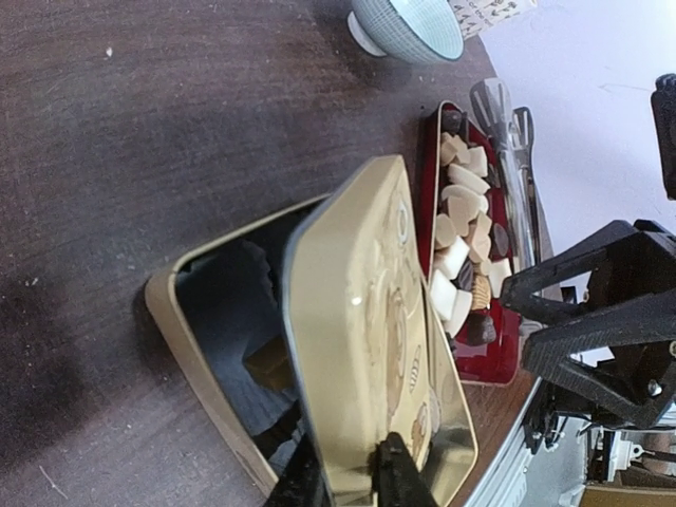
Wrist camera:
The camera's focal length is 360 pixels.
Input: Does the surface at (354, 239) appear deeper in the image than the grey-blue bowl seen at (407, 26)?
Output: nope
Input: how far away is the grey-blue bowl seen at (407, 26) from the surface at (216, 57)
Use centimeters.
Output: 12.2
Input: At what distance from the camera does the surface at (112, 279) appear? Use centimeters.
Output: 12.6
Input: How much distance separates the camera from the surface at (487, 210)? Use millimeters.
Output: 340
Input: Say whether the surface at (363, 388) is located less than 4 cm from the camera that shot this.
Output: nope
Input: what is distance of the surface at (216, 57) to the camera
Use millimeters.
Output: 166
